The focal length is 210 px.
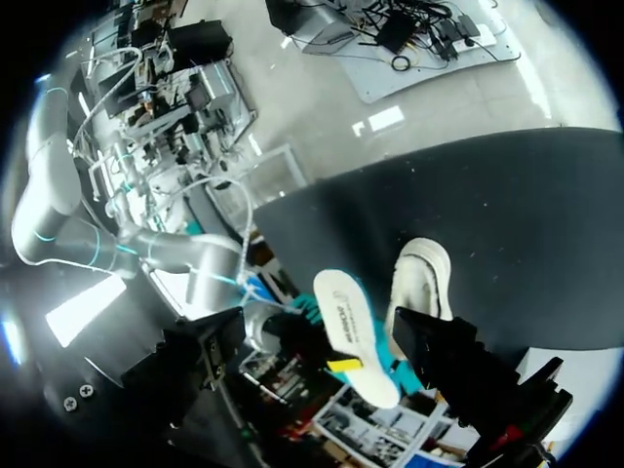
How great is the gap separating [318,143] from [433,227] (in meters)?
1.158

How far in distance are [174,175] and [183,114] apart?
283.1 cm

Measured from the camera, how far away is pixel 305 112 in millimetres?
1131

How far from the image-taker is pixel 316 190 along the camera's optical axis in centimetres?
37.9

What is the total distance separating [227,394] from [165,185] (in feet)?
15.223

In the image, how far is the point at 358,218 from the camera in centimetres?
34.6

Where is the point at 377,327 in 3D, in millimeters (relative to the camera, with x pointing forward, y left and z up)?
(486, -155, -226)

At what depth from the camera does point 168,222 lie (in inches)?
137.33

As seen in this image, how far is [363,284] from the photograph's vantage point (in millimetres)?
452

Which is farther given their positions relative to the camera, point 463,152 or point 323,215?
point 323,215

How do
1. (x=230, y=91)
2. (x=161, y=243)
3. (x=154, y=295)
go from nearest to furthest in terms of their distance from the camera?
(x=161, y=243)
(x=230, y=91)
(x=154, y=295)

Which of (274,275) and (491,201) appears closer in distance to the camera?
(491,201)

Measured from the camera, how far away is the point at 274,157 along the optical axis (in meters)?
1.592

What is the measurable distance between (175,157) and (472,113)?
375.3cm

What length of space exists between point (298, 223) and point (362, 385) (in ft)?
1.229

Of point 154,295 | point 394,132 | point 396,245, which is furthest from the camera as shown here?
point 154,295

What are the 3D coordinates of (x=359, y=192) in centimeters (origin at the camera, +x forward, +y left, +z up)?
(31.0, -6.4, 7.3)

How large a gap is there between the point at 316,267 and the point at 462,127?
0.798m

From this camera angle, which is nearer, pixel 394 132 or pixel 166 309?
pixel 394 132

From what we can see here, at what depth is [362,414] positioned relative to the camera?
1824mm

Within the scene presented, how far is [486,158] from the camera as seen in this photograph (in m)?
0.148

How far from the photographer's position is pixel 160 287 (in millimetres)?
3576

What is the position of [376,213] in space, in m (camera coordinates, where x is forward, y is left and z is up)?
(0.309, -0.091, 0.042)
